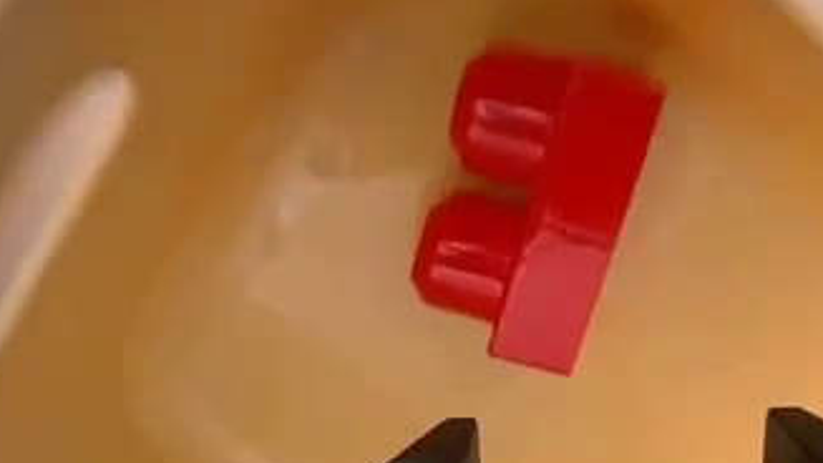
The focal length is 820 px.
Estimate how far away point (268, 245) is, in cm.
19.3
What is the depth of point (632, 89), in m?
0.151
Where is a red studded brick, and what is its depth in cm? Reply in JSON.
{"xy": [539, 202], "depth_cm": 15.8}
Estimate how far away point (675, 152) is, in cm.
19.2
